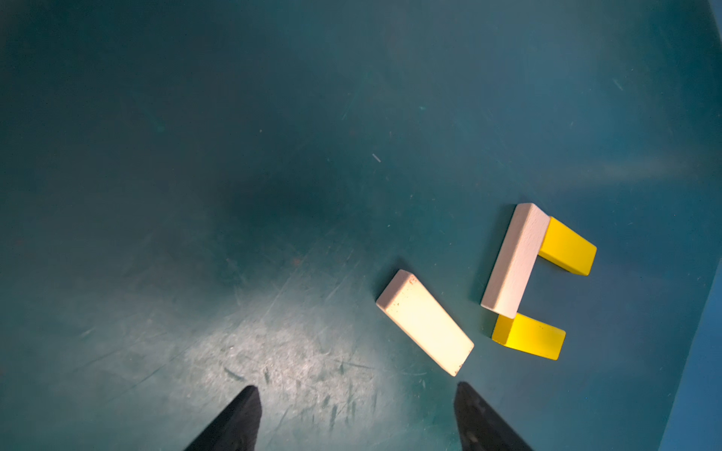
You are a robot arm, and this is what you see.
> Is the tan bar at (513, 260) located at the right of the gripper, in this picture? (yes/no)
yes
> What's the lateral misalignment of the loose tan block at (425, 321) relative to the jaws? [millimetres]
right: 45
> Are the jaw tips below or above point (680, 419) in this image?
above
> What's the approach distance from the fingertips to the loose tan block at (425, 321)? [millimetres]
64
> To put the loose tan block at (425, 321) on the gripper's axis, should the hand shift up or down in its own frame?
down
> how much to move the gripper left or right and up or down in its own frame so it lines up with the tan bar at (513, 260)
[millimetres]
right: 123; down: 23
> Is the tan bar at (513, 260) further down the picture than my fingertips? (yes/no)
no
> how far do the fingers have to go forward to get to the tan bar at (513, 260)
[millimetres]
105
